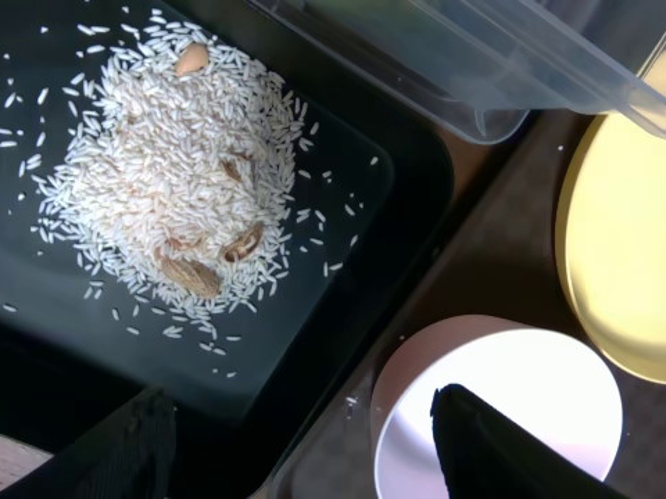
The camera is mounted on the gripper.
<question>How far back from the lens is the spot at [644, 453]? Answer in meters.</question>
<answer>about 0.291 m</answer>
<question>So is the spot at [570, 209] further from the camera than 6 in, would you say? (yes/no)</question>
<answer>yes</answer>
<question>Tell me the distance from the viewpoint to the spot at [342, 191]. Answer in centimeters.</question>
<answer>about 21.0 cm</answer>
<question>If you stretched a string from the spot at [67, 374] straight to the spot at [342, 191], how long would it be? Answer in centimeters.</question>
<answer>about 15.5 cm</answer>
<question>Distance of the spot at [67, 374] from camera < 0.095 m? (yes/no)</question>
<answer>no</answer>
